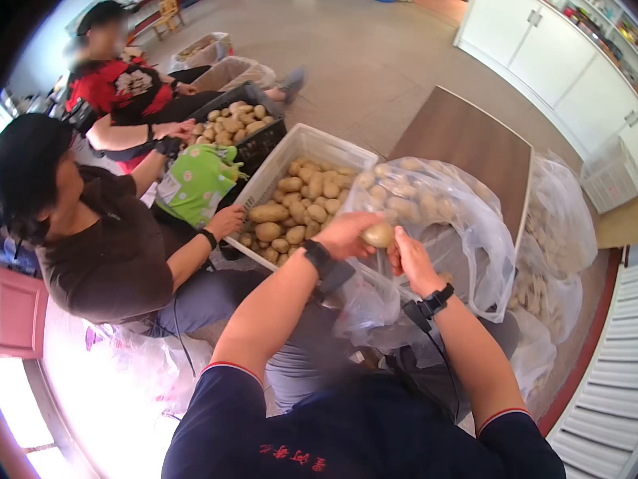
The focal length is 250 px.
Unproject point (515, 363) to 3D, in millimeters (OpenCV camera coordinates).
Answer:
(709, 449, 591)

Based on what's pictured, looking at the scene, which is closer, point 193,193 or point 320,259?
point 320,259

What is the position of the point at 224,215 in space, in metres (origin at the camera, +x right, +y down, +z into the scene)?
(-0.274, -0.071, 0.672)

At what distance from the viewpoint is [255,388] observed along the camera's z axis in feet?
0.908

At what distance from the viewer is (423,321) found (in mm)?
420

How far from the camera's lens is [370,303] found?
0.529 m

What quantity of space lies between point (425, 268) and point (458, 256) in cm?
29.5

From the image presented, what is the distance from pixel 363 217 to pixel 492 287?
43.5 cm

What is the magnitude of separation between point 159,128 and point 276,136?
46.1 cm

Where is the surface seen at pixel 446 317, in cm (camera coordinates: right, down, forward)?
(22.3, 13.7, 37.4)

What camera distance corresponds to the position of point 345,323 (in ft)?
1.713

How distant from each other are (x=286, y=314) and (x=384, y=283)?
1.072ft

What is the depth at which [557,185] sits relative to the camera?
2.541 feet

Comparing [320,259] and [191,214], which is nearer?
[320,259]

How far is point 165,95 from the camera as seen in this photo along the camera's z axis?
2.539 feet

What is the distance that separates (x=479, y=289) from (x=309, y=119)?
1122mm

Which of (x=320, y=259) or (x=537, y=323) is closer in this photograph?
(x=320, y=259)

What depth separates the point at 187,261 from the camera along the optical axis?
0.531 m

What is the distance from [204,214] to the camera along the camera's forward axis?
723mm

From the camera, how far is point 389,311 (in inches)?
22.85

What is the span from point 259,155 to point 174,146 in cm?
34.7
